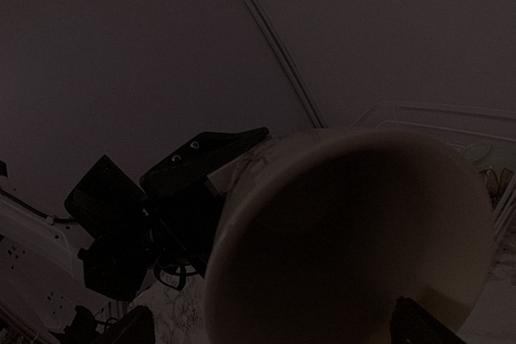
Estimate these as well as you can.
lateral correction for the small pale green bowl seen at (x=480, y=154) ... right
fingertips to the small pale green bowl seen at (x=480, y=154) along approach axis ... 0.217 meters
